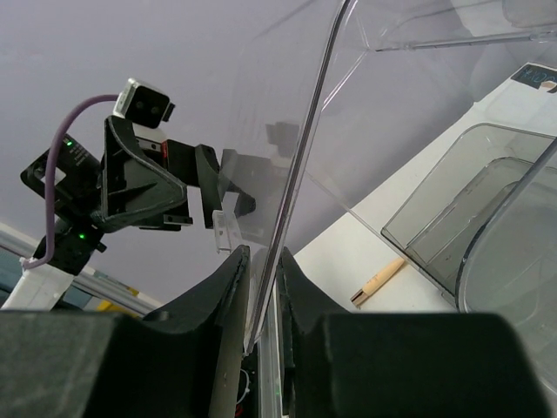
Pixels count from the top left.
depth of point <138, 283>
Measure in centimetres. ~92.7 centimetres
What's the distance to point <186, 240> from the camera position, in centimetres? ~85.9 centimetres
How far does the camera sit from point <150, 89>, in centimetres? ~36.1 centimetres
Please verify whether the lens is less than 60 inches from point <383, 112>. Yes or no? Yes
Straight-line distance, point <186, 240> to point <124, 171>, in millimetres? ~567 millimetres
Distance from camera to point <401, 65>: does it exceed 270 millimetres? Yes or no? Yes
